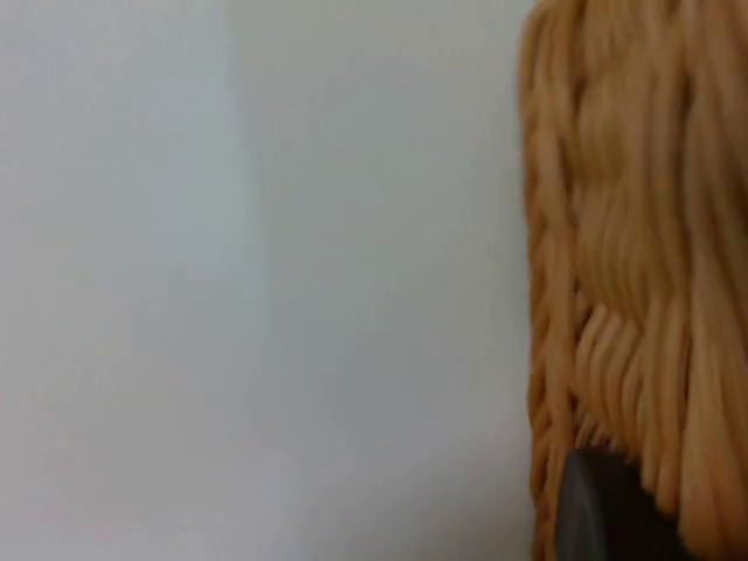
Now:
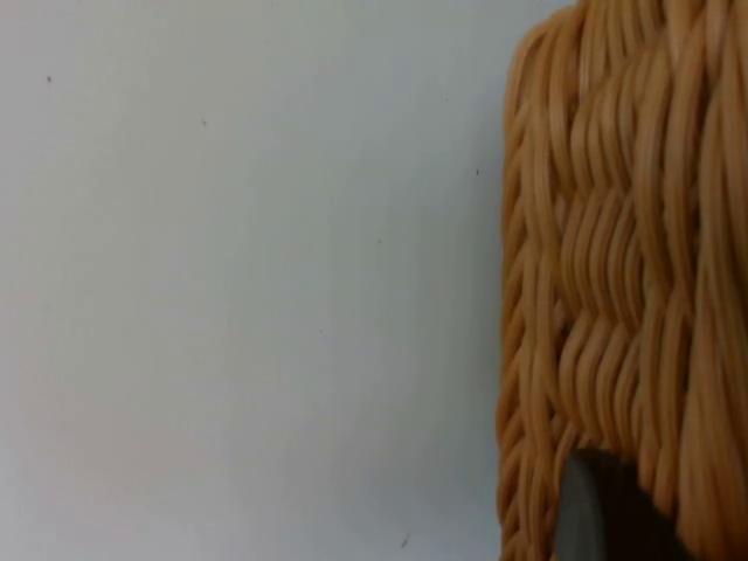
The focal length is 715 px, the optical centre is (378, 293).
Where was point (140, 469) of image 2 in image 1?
[197, 471]
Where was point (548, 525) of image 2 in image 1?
moved
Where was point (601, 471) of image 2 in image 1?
on the gripper
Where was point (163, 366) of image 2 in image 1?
[220, 322]
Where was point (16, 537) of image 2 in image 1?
out of view
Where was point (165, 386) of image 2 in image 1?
[225, 351]
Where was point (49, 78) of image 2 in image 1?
out of view
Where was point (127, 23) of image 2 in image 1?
out of view
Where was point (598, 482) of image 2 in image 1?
on the gripper
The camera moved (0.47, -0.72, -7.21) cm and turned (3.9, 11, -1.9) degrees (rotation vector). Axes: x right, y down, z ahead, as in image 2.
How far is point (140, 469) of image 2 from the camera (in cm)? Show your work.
In image 1: (197, 471)
Lens distortion: small
With the camera's turn undone = (197, 471) rotated by (-3.9, -11, 1.9) degrees = (28, 530)
Parallax in x = 28 - 140 = -112 px
Pixels from centre = 28 - 378 = -350 px
Depth = (focal length * move right - pixels from centre * move ahead) / parallax = (715 * 0.47 - (-350) * (-7.21)) / (-112) = (336.05 - 2523.5) / (-112) = -2187.45 / (-112) = 19.5 cm
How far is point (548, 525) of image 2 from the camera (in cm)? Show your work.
In image 1: it moved, so can't triangulate
Depth: about 13.1 cm
